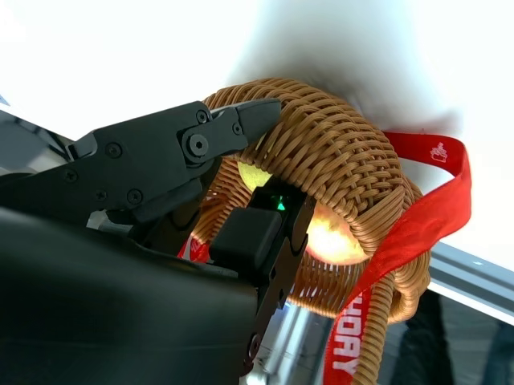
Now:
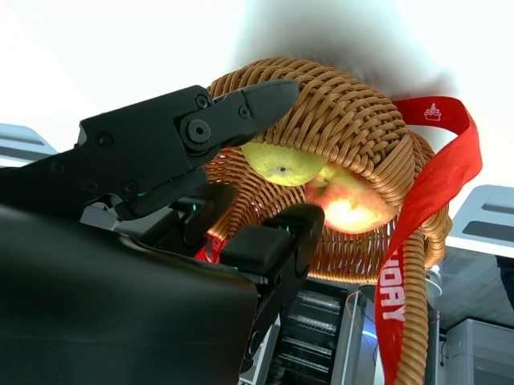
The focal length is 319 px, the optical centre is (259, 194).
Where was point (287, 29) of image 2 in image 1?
[255, 56]
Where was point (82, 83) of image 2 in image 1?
[29, 26]
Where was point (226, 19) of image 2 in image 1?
[199, 27]
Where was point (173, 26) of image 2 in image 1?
[144, 14]
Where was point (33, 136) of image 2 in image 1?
out of view
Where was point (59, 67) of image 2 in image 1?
out of view
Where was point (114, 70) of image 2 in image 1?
[70, 29]
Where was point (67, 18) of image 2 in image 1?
out of view
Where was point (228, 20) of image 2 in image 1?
[201, 29]
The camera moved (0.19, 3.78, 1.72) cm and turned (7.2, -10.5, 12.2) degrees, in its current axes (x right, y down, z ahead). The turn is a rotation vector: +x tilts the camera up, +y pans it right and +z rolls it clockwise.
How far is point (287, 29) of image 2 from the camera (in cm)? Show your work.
Same point in image 1: (255, 56)
Lens distortion: small
Corrected for the turn = (255, 56) rotated by (-7.2, 10.5, -12.2) degrees = (288, 98)
Shift in y = 98 - 29 = 69 px
Pixels from centre = 98 - 194 = -96 px
Depth = (focal length × move down - pixels from centre × move ahead) / shift = (319 × 3.78 - (-96) × 1.72) / 69 = (1205.82 - (-165.12)) / 69 = 1370.94 / 69 = 19.9 cm
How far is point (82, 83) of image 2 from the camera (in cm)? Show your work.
Same point in image 1: (29, 26)
Lens distortion: small
Corrected for the turn = (29, 26) rotated by (-7.2, 10.5, -12.2) degrees = (95, 127)
Shift in y = 127 - 83 = 44 px
Pixels from centre = 127 - 194 = -67 px
Depth = (focal length × move down - pixels from centre × move ahead) / shift = (319 × 3.78 - (-67) × 1.72) / 44 = (1205.82 - (-115.24)) / 44 = 1321.06 / 44 = 30.0 cm
